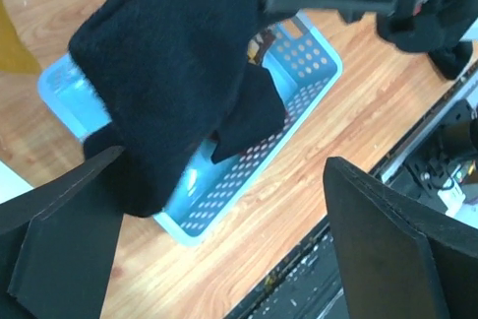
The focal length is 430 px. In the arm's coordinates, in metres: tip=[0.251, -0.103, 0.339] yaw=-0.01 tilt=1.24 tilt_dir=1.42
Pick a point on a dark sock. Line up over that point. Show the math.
Dark sock: pixel (159, 45)
Where the gripper would land: (98, 219)
Error right in the image ≈ -0.033 m (as if seen from straight overhead; perspective puts the point's pixel right of the landing spot)
Error up in the image ≈ 0.021 m
Image right, in the arm's axes = (cos(yaw), sin(yaw)) = (cos(-0.01), sin(-0.01)) = (1.000, -0.010)
Image up, in the arm's axes = (-sin(yaw), cos(yaw)) = (0.010, 1.000)
Move = error right × image right + error up × image up = -0.033 × (1.000, -0.010) + 0.021 × (0.010, 1.000) = (-0.033, 0.021) m
Target = tip + move = (0.251, -0.103) + (-0.033, 0.021) = (0.218, -0.082) m
Distance to move = √((-0.033)² + 0.021²) = 0.039 m
Lined up before the move (within 0.02 m)? 0.039 ≥ 0.02, so no
